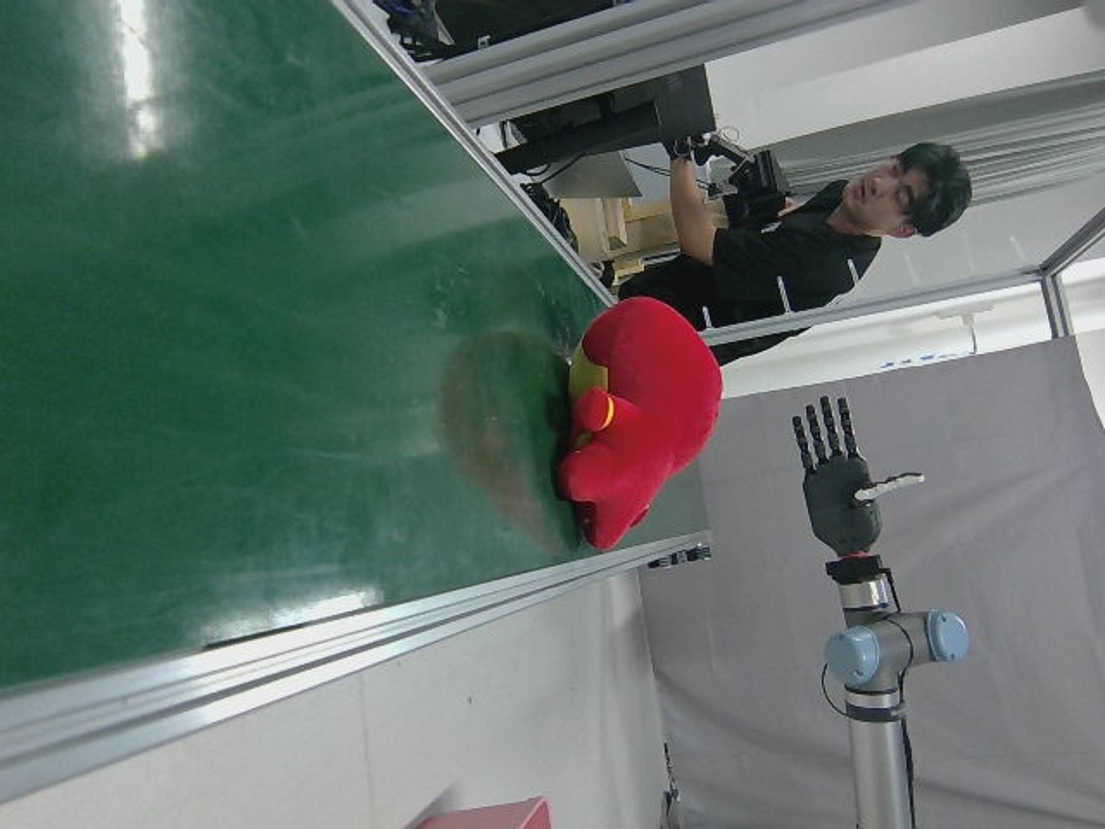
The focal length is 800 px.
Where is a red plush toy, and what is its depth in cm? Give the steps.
Pixel: (646, 375)
Endpoints: (570, 373), (681, 469)
Size in the image = √((681 − 570)² + (469 − 373)²) = 147 px
Actual size ≈ 11.1 cm
Depth = focal length × actual size ÷ size in the image = 800 × 11.1 ÷ 147 = 60.4 cm
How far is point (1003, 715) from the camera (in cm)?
150.9
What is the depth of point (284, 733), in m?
0.537
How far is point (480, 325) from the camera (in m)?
0.441
